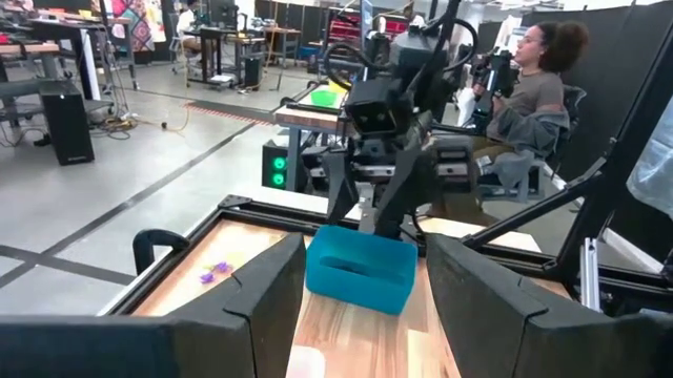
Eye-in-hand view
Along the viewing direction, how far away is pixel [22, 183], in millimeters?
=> Approximately 2449 millimeters.
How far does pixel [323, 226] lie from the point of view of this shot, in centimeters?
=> Approximately 64.7 centimeters.
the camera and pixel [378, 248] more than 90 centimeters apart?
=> No.
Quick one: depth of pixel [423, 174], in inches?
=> Approximately 12.6 inches.
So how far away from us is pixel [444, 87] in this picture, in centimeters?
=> Approximately 39.3 centimeters.
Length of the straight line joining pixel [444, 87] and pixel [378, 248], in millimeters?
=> Approximately 332 millimeters.
